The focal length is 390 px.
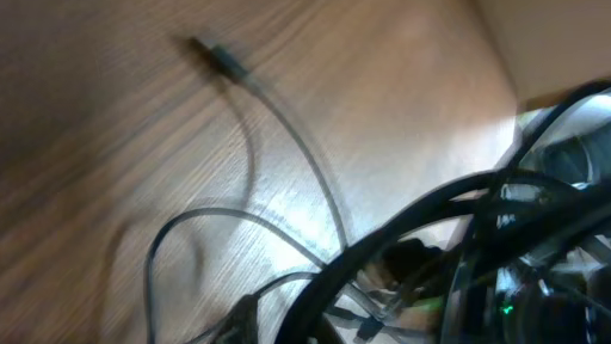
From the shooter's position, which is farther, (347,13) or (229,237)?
(347,13)

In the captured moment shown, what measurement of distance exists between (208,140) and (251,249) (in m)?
0.068

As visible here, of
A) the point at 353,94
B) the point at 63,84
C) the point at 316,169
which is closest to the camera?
the point at 63,84

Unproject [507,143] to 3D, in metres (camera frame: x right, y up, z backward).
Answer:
(0.322, 0.045, -0.632)

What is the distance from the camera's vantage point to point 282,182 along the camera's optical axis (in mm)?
255

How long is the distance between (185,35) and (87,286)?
0.485ft

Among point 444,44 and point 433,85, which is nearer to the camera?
point 433,85

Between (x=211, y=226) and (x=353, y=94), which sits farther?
(x=353, y=94)

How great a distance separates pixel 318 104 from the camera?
302mm

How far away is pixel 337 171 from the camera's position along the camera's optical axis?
0.300 meters

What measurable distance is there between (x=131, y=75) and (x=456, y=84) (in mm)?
444

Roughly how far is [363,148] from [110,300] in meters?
0.228

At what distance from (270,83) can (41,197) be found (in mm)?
160

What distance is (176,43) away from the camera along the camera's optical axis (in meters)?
0.221

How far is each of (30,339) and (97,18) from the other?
0.493ft

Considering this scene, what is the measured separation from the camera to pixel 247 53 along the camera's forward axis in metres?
0.261

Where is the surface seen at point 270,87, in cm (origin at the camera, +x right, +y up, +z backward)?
(-2.5, 5.8, -26.9)

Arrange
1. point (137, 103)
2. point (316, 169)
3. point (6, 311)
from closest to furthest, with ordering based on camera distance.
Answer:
point (6, 311), point (137, 103), point (316, 169)

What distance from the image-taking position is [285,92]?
0.915 ft

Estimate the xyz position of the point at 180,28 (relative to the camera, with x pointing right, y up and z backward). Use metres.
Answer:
(-0.074, 0.085, -0.226)

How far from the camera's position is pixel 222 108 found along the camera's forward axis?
23.4 centimetres

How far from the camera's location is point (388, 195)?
344 mm

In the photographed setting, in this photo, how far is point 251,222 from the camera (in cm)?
23.0
